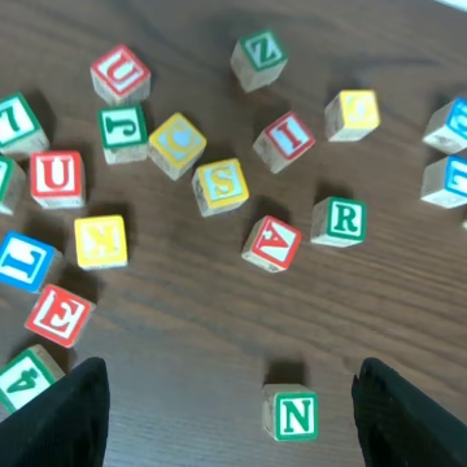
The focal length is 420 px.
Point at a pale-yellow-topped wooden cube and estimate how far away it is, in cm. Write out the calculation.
Position in the image: (350, 114)
Endpoints: (324, 115), (379, 115)
Size in the image = 379 - 324 = 55 px
Physical size ≈ 4.1 cm
Depth = focal length · physical size / size in the image = 420 · 4.1 / 55 = 31.3 cm
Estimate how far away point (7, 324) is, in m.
0.274
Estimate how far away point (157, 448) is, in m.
0.281
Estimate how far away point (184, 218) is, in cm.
31.0
